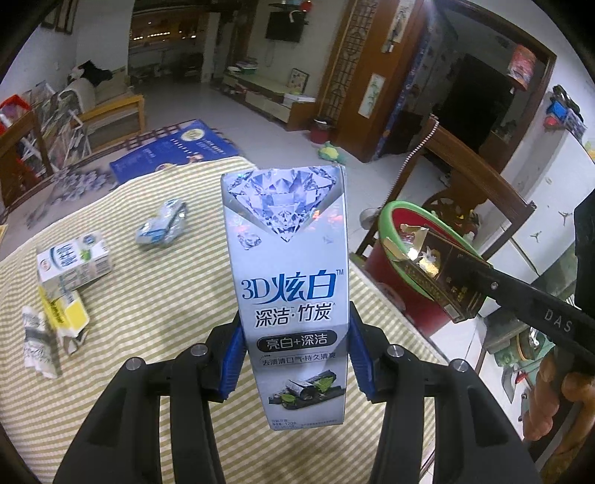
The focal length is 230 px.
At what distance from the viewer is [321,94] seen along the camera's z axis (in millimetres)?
2112

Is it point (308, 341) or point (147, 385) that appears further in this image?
point (308, 341)

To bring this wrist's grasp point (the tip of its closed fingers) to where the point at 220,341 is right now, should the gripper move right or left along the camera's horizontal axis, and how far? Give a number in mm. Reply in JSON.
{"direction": "left", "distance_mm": 30}

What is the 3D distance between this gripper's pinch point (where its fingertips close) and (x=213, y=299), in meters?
0.158

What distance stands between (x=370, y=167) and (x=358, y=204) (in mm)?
745

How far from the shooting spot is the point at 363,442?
180mm

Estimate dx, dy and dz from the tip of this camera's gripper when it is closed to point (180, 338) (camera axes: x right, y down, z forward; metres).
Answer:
(-0.128, 0.061, 0.083)

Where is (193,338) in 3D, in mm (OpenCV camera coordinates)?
(-113, 95, 218)

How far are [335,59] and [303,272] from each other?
2.627 meters

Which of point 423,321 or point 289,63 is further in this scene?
point 289,63

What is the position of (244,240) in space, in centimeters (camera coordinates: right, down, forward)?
(-2.0, -0.4, 8.4)

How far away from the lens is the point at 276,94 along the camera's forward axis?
2204 millimetres

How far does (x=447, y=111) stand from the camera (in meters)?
2.492

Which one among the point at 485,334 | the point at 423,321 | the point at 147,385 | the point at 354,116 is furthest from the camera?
the point at 354,116

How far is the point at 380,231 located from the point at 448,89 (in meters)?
3.747

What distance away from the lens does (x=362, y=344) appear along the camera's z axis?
8.2 cm

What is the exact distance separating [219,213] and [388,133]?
2382 mm

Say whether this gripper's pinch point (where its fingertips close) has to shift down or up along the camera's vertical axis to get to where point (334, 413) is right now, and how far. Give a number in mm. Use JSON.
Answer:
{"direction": "down", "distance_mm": 57}

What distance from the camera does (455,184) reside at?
1.719ft

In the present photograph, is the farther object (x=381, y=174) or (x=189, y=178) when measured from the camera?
(x=381, y=174)

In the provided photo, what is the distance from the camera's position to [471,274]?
0.123 m

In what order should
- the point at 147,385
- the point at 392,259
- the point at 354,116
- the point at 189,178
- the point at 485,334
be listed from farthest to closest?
the point at 354,116, the point at 485,334, the point at 189,178, the point at 392,259, the point at 147,385

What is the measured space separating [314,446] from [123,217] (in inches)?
16.04

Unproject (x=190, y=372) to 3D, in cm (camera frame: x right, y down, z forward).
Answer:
(-3.6, 4.0, 6.3)

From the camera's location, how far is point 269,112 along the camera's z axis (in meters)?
2.394

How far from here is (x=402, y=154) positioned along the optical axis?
9.045 feet

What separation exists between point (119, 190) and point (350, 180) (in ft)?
6.116
